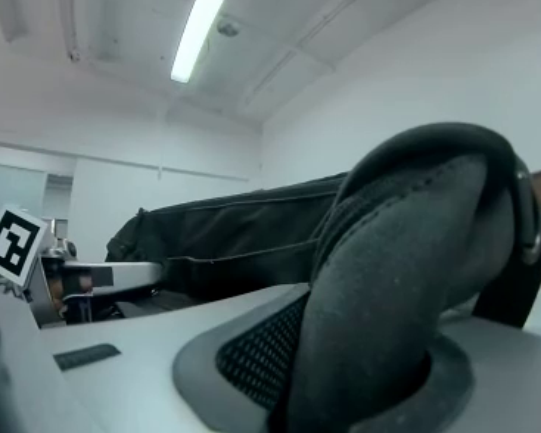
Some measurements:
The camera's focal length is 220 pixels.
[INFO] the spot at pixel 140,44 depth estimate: 1.99 metres
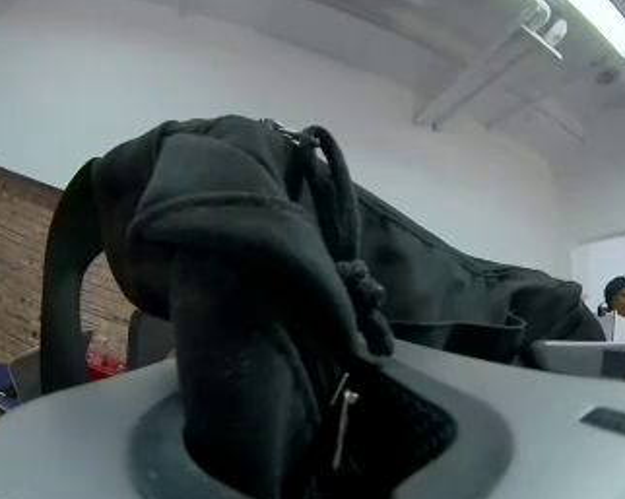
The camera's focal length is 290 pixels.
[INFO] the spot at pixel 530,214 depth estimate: 2.39 metres
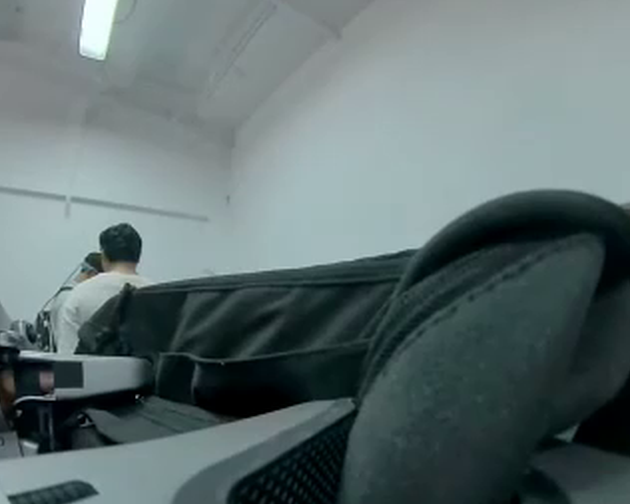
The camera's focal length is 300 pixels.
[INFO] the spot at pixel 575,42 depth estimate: 0.68 metres
